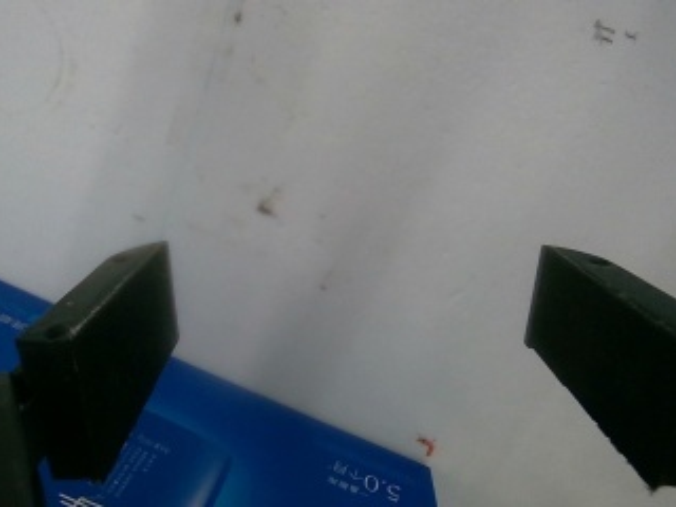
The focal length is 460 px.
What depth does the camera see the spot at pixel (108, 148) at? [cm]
About 19.1 cm.
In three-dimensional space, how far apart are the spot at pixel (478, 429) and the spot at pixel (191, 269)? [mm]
About 152 mm.
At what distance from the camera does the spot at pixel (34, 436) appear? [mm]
About 63 mm.
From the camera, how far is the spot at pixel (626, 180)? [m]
About 0.187 m.
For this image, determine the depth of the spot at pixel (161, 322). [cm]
About 9.6 cm.
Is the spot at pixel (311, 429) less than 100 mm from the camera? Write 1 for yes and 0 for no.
0
